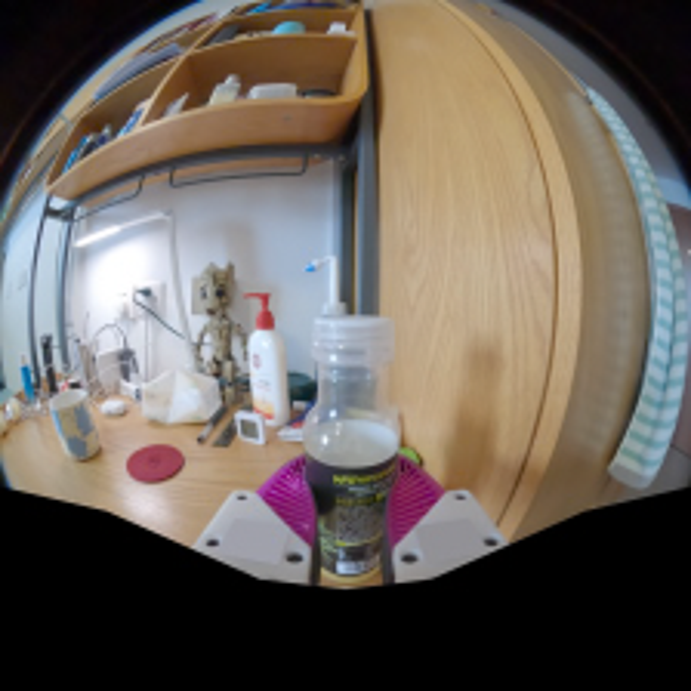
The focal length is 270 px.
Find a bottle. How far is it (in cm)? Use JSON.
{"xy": [350, 436], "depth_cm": 9.9}
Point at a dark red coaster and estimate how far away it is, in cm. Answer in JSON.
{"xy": [158, 461], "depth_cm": 25.5}
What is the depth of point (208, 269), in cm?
40.7
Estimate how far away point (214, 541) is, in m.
0.061
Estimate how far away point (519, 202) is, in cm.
13.1
